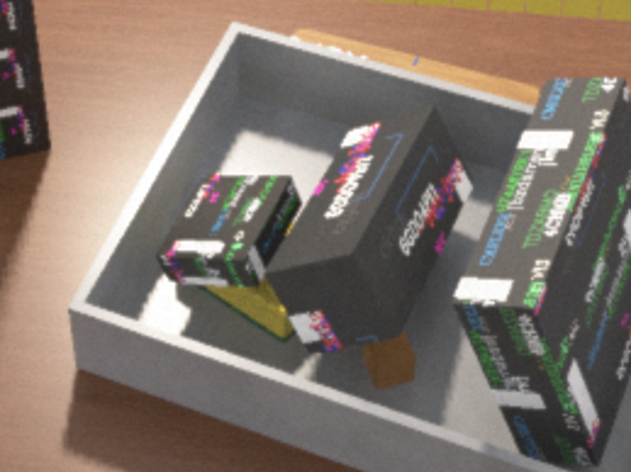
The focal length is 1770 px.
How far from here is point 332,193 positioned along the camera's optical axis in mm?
1273

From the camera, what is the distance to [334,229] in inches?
48.04

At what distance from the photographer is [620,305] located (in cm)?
125.1

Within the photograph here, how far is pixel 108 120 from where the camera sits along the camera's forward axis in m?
1.439

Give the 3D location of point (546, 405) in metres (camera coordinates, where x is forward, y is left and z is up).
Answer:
(1.195, -0.149, -0.110)

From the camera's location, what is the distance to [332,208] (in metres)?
1.252

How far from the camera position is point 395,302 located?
1214 mm

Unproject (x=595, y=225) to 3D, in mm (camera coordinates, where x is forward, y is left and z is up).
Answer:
(1207, -182, 7)

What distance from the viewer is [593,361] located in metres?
1.212

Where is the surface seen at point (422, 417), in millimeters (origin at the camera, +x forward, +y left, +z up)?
(1271, -74, -127)

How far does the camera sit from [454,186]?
1324 millimetres

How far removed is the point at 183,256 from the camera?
4.109 feet
